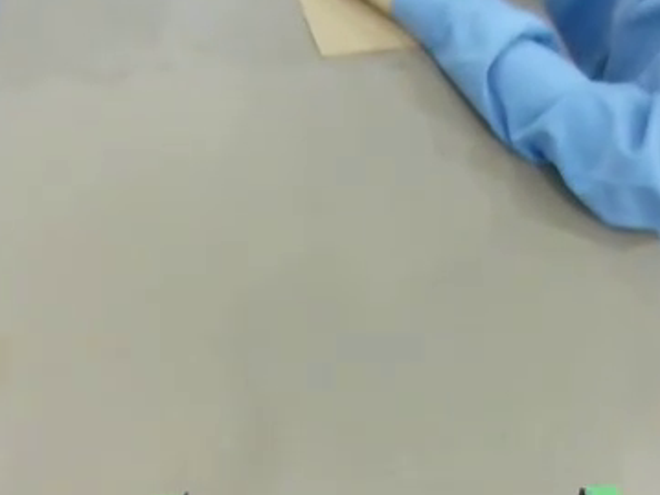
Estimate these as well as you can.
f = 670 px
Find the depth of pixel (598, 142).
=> 508 mm
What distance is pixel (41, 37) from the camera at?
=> 617 mm
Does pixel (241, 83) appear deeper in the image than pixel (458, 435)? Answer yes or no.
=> yes
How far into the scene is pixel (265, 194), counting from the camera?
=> 542 mm
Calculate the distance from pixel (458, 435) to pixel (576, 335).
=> 130 mm
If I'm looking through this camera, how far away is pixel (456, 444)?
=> 454 mm
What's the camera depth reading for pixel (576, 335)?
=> 502 mm
